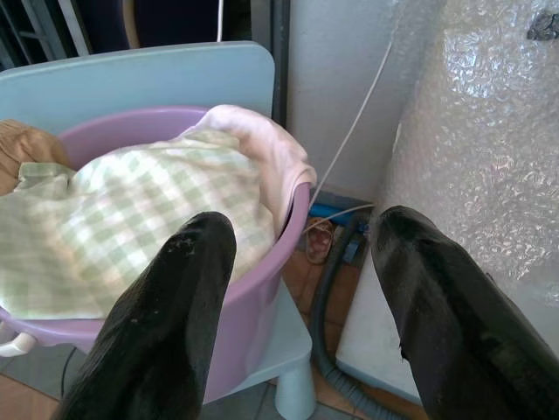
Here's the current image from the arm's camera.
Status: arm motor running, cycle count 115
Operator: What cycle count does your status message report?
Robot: The status message reports a cycle count of 115.
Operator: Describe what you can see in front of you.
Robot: A purple tub holding fabric, including a green and white checked piece, sits on a pale blue plastic chair. To the right is something covered in shiny bubble wrap, and a dark ribbed hose runs along the floor between them. Your two black gripper fingers reach in from the bottom of the view.
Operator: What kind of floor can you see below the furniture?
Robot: The floor is tiled, with reddish-brown and grey areas.
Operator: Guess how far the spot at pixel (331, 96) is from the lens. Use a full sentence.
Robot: Looking through the camera, the spot at pixel (331, 96) is about 0.961 metres away.
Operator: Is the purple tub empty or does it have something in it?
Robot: It has fabric in it, piled up to the rim.
